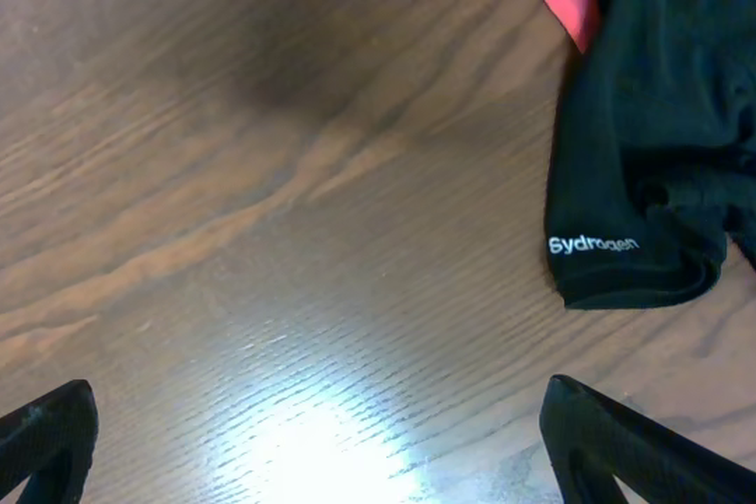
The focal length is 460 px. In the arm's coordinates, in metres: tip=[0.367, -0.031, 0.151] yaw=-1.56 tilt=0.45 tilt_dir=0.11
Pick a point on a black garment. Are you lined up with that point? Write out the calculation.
Black garment: pixel (655, 140)
Going straight down, the gripper lands at: (329, 316)
Offset right in the image ≈ 0.172 m
Offset up in the image ≈ 0.096 m
Image right, in the arm's axes = (cos(yaw), sin(yaw)) = (cos(-1.56), sin(-1.56)) = (0.011, -1.000)
Image up, in the arm's axes = (-sin(yaw), cos(yaw)) = (1.000, 0.011)
Move = offset right · image right + offset up · image up = 0.172 · (0.011, -1.000) + 0.096 · (1.000, 0.011) = (0.098, -0.171) m
Goal = tip + move = (0.367, -0.031) + (0.098, -0.171) = (0.465, -0.202) m
Length of the move = √(0.098² + (-0.171)²) = 0.197 m
Lined up (within 0.02 m)? 0.197 ≥ 0.02, so no
